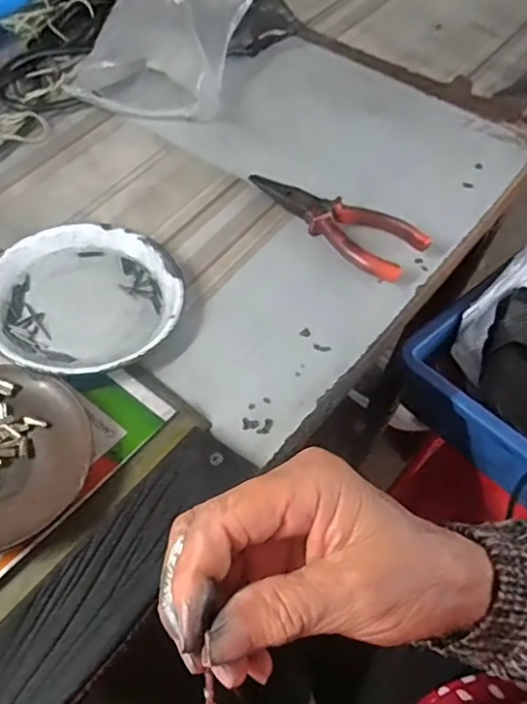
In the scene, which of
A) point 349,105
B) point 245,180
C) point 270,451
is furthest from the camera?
point 349,105

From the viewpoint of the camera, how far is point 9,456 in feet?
1.015

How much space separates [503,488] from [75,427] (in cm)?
39.5

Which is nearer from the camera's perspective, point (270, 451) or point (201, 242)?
point (270, 451)

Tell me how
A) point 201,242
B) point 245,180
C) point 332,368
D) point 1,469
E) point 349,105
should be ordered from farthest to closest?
point 349,105 → point 245,180 → point 201,242 → point 332,368 → point 1,469

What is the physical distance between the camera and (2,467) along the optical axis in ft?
1.001

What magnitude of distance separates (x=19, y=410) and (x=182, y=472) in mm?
104

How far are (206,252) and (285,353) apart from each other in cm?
10.5

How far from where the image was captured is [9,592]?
0.270 meters

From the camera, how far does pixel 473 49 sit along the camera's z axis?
672 millimetres

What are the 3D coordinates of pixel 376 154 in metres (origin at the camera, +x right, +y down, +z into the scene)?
(0.098, -0.171, 0.537)

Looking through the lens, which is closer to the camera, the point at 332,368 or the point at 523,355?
the point at 332,368

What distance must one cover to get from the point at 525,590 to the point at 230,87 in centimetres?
49.9

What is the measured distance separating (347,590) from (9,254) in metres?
0.335

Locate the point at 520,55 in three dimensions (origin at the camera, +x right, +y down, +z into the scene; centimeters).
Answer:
(26.5, -30.4, 66.0)

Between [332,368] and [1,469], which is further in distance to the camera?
[332,368]

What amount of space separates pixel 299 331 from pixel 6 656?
0.863 ft

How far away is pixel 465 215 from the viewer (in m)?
0.489

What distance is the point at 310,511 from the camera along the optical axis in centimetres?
19.3

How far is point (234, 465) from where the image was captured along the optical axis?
319 millimetres

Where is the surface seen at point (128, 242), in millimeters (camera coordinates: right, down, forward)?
(-100, -79, 424)

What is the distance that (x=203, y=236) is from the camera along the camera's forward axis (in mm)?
446

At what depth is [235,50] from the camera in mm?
594
